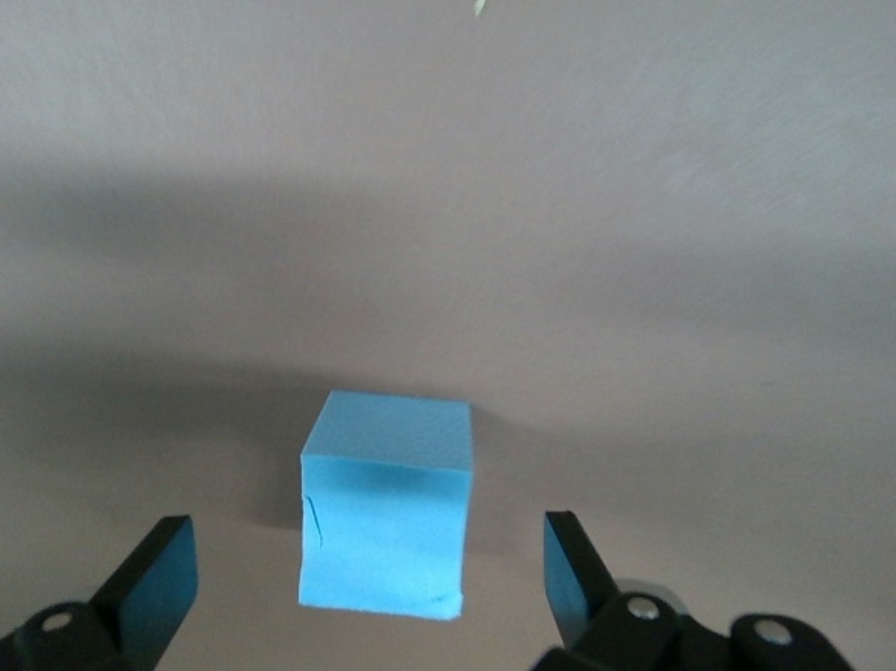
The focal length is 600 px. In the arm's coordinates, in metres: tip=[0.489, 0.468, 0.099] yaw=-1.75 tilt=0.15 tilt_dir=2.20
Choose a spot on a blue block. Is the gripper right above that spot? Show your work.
Blue block: pixel (386, 461)
Where the gripper would land: (386, 468)
Error right in the picture ≈ 0.001 m
Error up in the picture ≈ 0.002 m
Picture right, in the arm's axes = (cos(yaw), sin(yaw)) = (cos(-1.75), sin(-1.75)) = (-0.178, -0.984)
Picture up, in the arm's axes = (-sin(yaw), cos(yaw)) = (0.984, -0.178)
Move = error right × picture right + error up × picture up = 0.001 × (-0.178, -0.984) + 0.002 × (0.984, -0.178) = (0.002, -0.001) m
Target = tip + move = (0.489, 0.468) + (0.002, -0.001) = (0.491, 0.467) m
Length of the move = √(0.002² + (-0.001)²) = 0.002 m
Lined up (within 0.02 m)? 0.002 < 0.02, so yes
